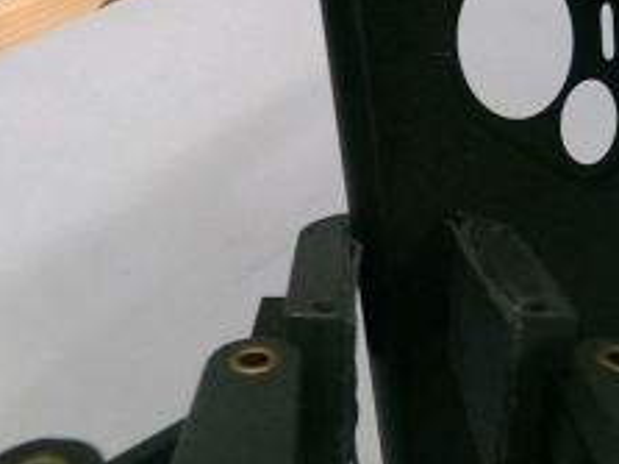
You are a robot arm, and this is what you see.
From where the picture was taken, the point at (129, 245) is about 27 centimeters away.
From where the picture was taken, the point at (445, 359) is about 10 centimeters away.
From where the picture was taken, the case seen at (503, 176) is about 10 centimeters away.
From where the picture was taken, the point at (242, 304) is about 25 centimeters away.
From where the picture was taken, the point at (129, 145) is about 31 centimeters away.
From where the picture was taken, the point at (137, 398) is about 23 centimeters away.
